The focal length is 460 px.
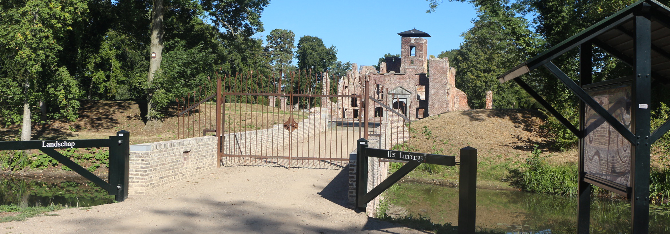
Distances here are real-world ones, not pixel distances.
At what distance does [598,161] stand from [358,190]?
336 centimetres

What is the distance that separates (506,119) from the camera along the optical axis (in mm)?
20652

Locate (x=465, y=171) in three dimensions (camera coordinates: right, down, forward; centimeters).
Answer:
(156, 65, 548)

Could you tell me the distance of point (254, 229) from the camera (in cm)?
585

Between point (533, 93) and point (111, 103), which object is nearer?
point (533, 93)

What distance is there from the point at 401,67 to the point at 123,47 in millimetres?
21507

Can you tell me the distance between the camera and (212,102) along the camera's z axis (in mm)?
25713

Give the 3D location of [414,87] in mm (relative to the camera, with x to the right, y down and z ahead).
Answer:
(6578, -2406, 37773)

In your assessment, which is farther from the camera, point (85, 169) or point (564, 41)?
point (85, 169)

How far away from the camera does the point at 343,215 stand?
264 inches

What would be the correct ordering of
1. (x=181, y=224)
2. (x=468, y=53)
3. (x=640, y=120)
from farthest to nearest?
(x=468, y=53)
(x=181, y=224)
(x=640, y=120)

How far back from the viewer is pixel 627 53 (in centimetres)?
464

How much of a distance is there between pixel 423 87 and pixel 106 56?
2477cm

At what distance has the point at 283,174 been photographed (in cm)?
1031

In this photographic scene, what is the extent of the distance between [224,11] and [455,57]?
40.0m

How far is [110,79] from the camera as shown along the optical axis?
25.6 m

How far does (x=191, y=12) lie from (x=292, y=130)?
34.8 ft

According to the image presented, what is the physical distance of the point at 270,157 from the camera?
11091 millimetres

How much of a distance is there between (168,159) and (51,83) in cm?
802

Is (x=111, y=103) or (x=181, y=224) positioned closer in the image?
(x=181, y=224)

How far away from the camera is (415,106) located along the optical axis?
37532mm

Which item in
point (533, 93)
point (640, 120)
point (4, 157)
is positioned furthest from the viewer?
point (4, 157)

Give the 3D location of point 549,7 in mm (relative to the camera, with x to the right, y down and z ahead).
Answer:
(8894, -4549, 18941)
